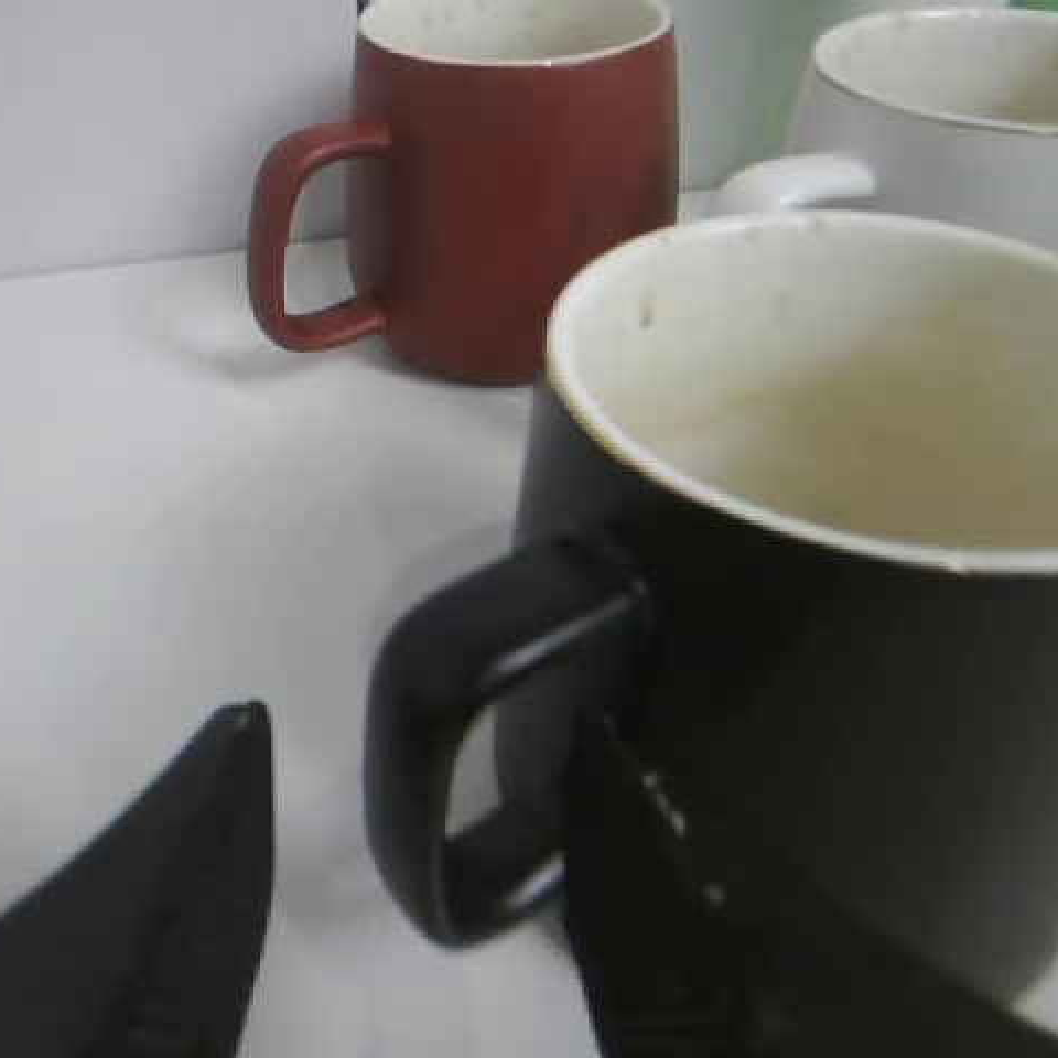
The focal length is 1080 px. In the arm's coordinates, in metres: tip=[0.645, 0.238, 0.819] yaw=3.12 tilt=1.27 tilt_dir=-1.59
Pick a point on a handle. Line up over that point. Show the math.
Handle: pixel (448, 739)
Going straight down, the gripper lands at: (412, 778)
Gap right in the picture ≈ 0.004 m
Gap up in the picture ≈ 0.002 m
Picture right, in the arm's axes = (cos(yaw), sin(yaw)) = (cos(3.12), sin(3.12)) = (-1.000, 0.022)
Picture up, in the arm's axes = (-sin(yaw), cos(yaw)) = (-0.022, -1.000)
Move = gap right * picture right + gap up * picture up = 0.004 * (-1.000, 0.022) + 0.002 * (-0.022, -1.000) = (-0.004, -0.002) m
New position = tip + move = (0.645, 0.238) + (-0.004, -0.002) = (0.641, 0.236) m
Distance to move = sqrt((-0.004)^2 + (-0.002)^2) = 0.004 m
Lined up to begin with (within 0.02 m)? 0.004 < 0.02, so yes
